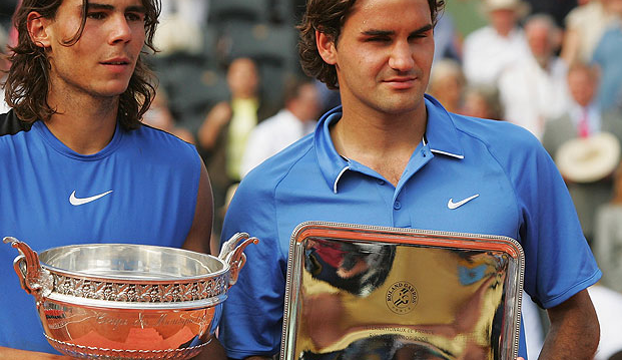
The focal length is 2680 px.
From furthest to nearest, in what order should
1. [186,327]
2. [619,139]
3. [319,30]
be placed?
[619,139], [319,30], [186,327]

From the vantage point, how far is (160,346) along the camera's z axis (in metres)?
5.40

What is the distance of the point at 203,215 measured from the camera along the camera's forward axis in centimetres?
637

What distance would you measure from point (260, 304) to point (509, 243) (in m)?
0.74

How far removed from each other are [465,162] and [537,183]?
18 cm

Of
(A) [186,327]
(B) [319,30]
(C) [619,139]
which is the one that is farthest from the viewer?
(C) [619,139]

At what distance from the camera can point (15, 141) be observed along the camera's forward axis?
600cm

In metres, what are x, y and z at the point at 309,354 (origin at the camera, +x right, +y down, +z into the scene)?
(0.00, 0.39, 5.98)

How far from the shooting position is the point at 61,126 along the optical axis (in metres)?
6.08

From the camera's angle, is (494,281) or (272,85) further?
(272,85)

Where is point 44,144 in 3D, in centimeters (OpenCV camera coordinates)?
(-60, -8, 603)

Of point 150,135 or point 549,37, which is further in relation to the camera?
point 549,37

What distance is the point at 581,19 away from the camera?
73.3 feet

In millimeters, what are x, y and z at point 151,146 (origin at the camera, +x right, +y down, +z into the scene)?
(-373, -77, 6280)

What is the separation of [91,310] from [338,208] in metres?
1.12

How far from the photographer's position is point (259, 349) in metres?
6.47

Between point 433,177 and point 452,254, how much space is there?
392 mm

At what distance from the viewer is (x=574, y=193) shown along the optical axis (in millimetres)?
18214

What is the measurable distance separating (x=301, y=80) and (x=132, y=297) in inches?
608

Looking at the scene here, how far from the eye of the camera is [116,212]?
603cm

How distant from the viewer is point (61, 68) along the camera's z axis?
5.96 m

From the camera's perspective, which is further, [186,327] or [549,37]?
[549,37]

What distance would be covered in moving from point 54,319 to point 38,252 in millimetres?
432
